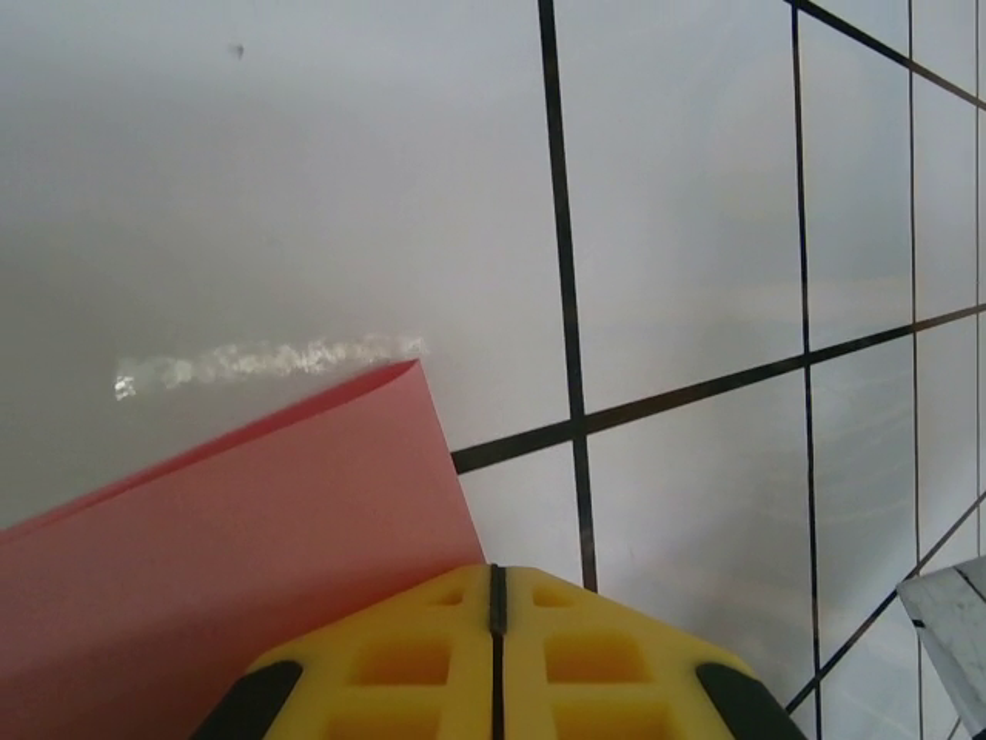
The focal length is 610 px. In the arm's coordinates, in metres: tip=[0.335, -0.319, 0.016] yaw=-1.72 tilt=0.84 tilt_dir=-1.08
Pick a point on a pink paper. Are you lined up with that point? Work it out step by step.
Pink paper: at (145, 589)
Spot straight below the gripper: (471, 584)
Offset right in the image: about -0.047 m
Offset up in the image: about 0.009 m
Image right, in the arm's axes = (cos(yaw), sin(yaw)) = (cos(-1.72), sin(-1.72)) = (-0.149, -0.989)
Image up, in the arm's axes = (-sin(yaw), cos(yaw)) = (0.989, -0.149)
Move = offset right * image right + offset up * image up = -0.047 * (-0.149, -0.989) + 0.009 * (0.989, -0.149) = (0.016, 0.045) m
New position = tip + move = (0.335, -0.319) + (0.016, 0.045) = (0.351, -0.274) m
Length of the move = sqrt(0.016^2 + 0.045^2) = 0.048 m
Lined up (within 0.02 m)? 0.048 >= 0.02, so no
